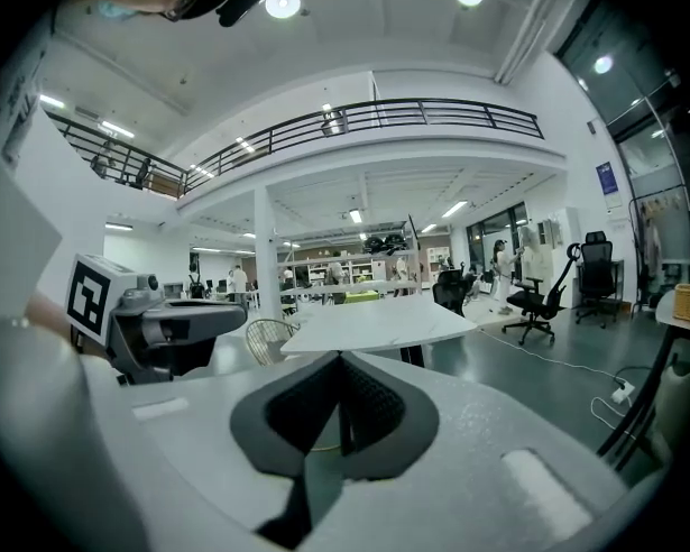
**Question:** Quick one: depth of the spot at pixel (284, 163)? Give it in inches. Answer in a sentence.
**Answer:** In camera coordinates, the spot at pixel (284, 163) has a depth of 81.1 inches.

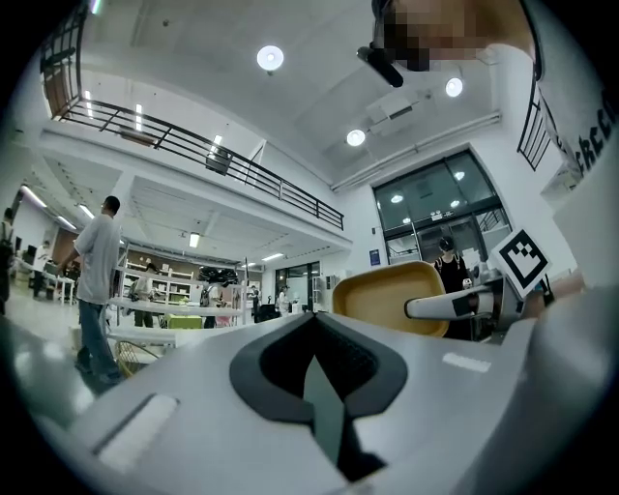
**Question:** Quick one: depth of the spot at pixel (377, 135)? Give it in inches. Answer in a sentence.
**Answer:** In camera coordinates, the spot at pixel (377, 135) has a depth of 139.3 inches.

